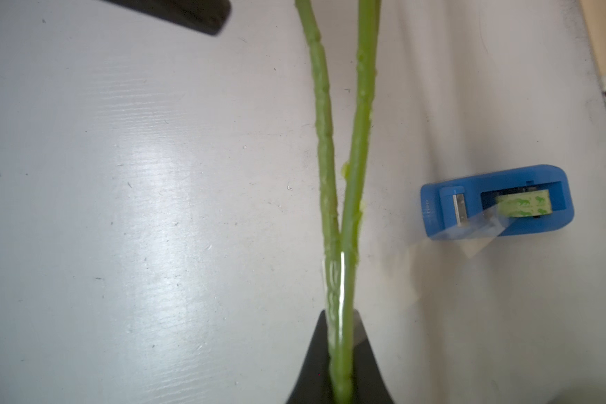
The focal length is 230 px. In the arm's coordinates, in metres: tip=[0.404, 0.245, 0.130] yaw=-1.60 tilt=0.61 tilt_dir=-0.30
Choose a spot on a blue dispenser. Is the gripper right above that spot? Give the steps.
Blue dispenser: pixel (496, 204)
Where the gripper would land: (313, 268)
Gap right in the image ≈ 0.150 m
Gap up in the image ≈ 0.054 m
Image right, in the arm's axes = (cos(yaw), sin(yaw)) = (cos(-1.60), sin(-1.60)) = (-0.029, -1.000)
Image up, in the arm's axes = (-sin(yaw), cos(yaw)) = (1.000, -0.029)
Move = gap right × image right + gap up × image up = 0.150 × (-0.029, -1.000) + 0.054 × (1.000, -0.029) = (0.050, -0.152) m
New position = tip + move = (0.404, 0.245) + (0.050, -0.152) = (0.454, 0.093) m
Length of the move = √(0.050² + (-0.152)²) = 0.160 m
Lined up (within 0.02 m)? 0.160 ≥ 0.02, so no
